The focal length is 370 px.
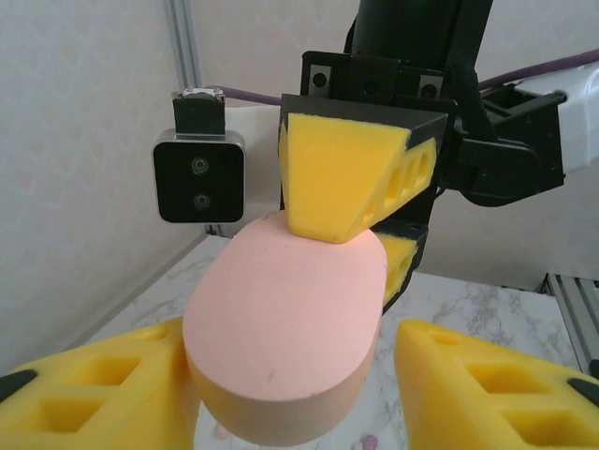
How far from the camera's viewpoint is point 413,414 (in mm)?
78

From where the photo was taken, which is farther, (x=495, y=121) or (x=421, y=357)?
(x=495, y=121)

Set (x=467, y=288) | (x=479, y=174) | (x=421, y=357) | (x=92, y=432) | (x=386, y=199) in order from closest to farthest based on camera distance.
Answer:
(x=92, y=432) < (x=421, y=357) < (x=386, y=199) < (x=479, y=174) < (x=467, y=288)

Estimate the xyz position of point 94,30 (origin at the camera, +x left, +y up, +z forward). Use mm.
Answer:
(309, 294, 548)

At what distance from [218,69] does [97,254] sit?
42.4 cm

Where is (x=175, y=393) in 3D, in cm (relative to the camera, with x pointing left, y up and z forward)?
(2.4, -3.3, 7.1)

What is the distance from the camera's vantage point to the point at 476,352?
0.07 m

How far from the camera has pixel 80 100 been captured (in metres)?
0.54

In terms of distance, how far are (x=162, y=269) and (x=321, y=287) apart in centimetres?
73.9

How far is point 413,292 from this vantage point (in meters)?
0.65

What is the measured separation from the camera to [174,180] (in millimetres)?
167

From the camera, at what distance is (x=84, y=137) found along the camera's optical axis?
560 millimetres

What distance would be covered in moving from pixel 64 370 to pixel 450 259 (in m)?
0.76

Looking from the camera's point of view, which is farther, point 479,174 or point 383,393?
point 383,393

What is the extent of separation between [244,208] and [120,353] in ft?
0.38

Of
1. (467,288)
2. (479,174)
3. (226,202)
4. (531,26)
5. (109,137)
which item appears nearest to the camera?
(226,202)

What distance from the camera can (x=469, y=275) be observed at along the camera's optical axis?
0.74 metres

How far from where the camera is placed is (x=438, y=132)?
4.65 inches

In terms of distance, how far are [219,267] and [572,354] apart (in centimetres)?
62.3

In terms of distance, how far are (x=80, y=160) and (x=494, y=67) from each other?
26.12 inches

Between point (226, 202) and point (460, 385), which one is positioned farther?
point (226, 202)

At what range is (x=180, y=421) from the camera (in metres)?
0.07

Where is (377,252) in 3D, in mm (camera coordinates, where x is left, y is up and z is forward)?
(-19, -7, 89)
